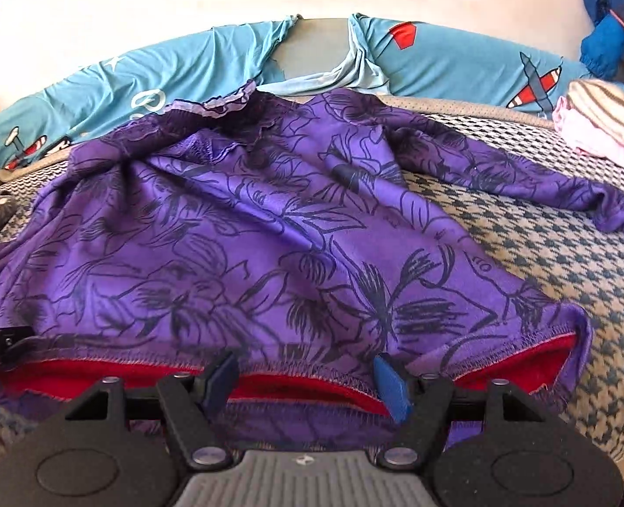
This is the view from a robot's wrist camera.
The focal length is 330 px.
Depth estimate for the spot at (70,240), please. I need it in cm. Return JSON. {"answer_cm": 24.9}
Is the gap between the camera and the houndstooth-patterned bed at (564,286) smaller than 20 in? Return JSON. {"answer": true}
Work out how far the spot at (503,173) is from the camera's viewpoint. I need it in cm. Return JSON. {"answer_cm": 30.9}
